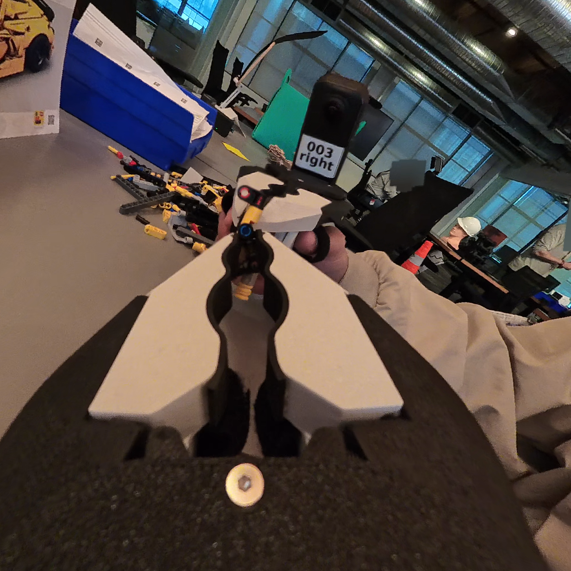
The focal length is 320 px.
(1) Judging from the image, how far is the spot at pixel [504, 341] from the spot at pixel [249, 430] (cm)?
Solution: 33.5
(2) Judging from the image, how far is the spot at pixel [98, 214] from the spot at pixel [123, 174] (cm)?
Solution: 12.1
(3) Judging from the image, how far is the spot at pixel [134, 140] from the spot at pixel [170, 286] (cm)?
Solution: 47.3
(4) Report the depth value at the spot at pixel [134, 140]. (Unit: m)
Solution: 0.456
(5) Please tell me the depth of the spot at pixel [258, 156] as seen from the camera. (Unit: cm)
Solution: 109.9
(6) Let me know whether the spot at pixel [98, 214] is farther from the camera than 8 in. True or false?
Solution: True.
